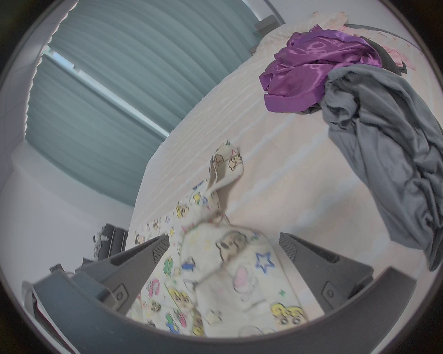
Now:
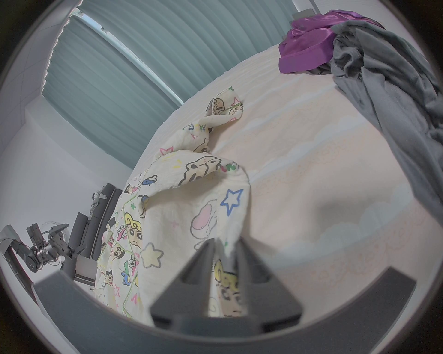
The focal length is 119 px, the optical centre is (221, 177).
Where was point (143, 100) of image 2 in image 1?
[126, 136]
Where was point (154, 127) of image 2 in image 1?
[142, 160]
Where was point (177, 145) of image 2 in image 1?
[197, 220]
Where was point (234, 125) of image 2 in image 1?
[239, 183]
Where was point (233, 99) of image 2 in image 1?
[231, 152]
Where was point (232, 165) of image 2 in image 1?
[255, 236]
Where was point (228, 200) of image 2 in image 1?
[260, 262]
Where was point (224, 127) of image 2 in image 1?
[230, 185]
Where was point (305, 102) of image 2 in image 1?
[302, 159]
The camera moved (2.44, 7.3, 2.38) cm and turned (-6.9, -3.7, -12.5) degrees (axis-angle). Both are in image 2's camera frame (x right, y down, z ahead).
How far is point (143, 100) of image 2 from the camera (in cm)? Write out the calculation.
In image 1: (126, 136)
Lens distortion: too large to triangulate
Depth by eye: about 113.0 cm
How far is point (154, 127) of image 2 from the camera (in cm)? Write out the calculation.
In image 1: (142, 160)
Lens distortion: too large to triangulate
Depth by eye: about 143.1 cm
